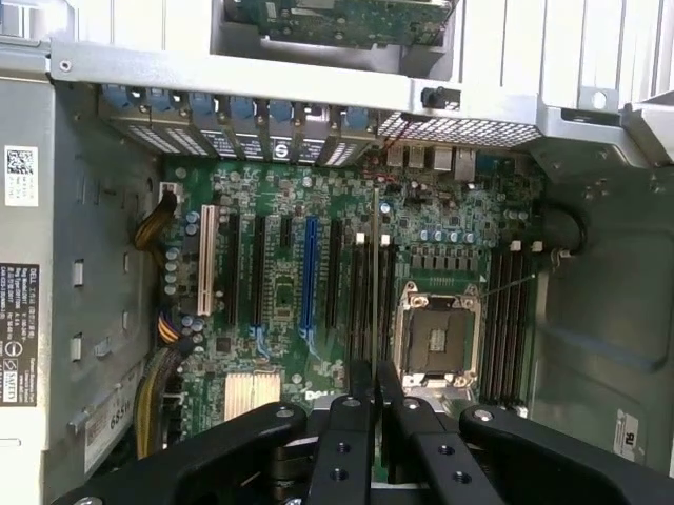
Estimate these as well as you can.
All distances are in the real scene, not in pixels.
- Euclidean distance the spot at (554, 236) to the spot at (398, 395): 296 millimeters
- the spot at (52, 319) or the spot at (398, 395) farther away: The spot at (52, 319)
- the spot at (350, 305) camera distance: 350 millimeters
- the spot at (556, 465) depth value: 86 millimeters
- the spot at (554, 236) depth: 355 millimeters
- the spot at (429, 82) camera depth: 198 millimeters
- the spot at (338, 192) camera depth: 345 millimeters
